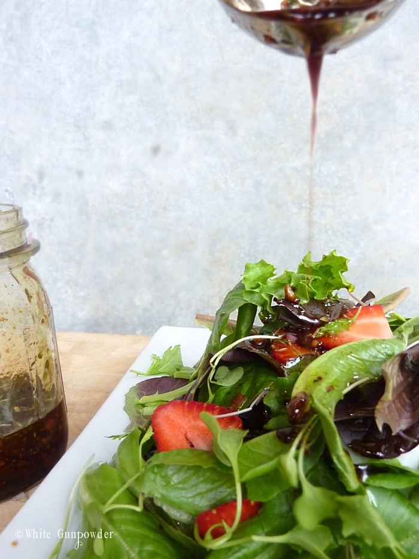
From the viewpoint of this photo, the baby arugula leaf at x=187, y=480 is 306 mm away.
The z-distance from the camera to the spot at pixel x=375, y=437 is 310 mm.
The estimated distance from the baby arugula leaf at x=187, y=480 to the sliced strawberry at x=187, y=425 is 26 mm.
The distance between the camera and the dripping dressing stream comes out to 349 mm.
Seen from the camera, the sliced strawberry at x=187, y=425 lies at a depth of 326 mm.
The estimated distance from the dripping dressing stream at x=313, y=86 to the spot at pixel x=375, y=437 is 150 mm.
